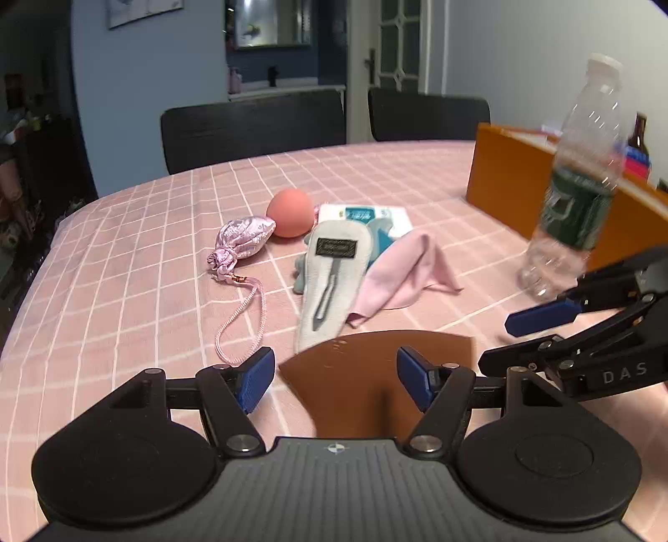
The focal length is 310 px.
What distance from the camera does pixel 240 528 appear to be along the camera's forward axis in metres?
0.04

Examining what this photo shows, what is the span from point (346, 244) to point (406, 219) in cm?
11.7

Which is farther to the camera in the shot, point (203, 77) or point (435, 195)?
point (203, 77)

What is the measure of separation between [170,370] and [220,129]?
0.56m

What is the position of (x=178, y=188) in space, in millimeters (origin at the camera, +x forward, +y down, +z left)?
(464, -154, 265)

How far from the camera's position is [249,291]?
0.26 metres

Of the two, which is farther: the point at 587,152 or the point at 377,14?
the point at 377,14

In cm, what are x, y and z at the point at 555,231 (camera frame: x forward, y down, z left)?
(21.4, -4.1, -18.4)

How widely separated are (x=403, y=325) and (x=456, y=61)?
1335 millimetres

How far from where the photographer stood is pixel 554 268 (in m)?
0.23

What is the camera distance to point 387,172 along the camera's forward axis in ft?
1.65

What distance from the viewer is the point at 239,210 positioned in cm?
38.9

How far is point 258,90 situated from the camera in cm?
195.7

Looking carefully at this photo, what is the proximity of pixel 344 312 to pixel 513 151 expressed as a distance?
0.944 ft

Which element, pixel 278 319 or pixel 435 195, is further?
pixel 435 195

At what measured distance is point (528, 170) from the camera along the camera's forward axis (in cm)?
30.2

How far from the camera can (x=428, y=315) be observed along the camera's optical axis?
0.786ft

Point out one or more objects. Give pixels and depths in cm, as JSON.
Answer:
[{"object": "grey felt sleeve", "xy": [334, 275], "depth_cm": 24.6}, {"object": "table", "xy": [125, 258], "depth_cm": 30.6}, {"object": "peach ball", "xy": [289, 212], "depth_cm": 30.6}, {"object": "shiny pink drawstring pouch", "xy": [244, 239], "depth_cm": 27.3}, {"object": "brown fan-shaped mat", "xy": [376, 375], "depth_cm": 18.8}, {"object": "pink cloth", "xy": [403, 275], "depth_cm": 24.2}]
